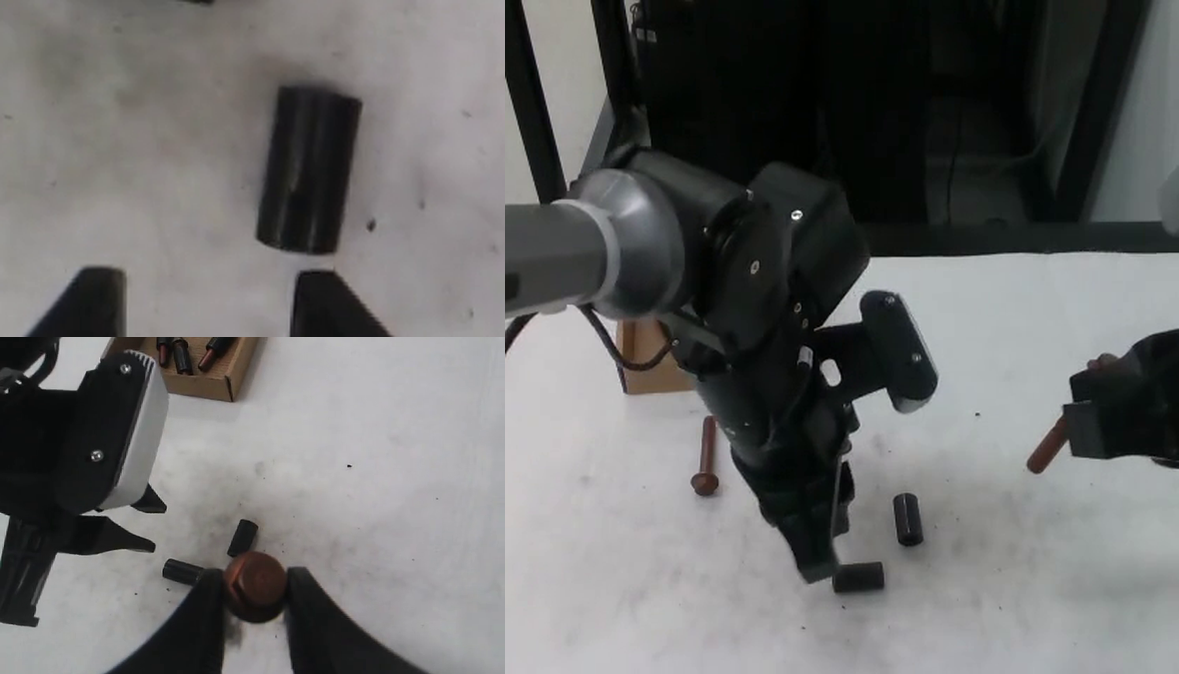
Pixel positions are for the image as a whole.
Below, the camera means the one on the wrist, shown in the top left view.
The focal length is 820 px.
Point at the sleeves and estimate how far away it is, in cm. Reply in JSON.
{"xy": [309, 169], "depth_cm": 17.0}
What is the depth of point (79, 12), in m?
0.181
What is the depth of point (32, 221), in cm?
18.4
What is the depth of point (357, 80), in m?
0.181
